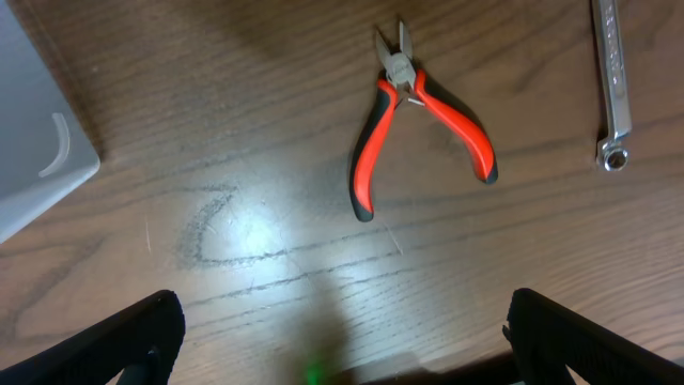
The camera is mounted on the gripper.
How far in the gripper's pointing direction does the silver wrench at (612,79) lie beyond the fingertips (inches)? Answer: 5.1
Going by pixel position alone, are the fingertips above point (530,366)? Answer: yes
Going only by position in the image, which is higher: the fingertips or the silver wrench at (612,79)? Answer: the silver wrench at (612,79)
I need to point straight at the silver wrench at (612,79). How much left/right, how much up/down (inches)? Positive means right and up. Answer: (+6.0, +1.9)
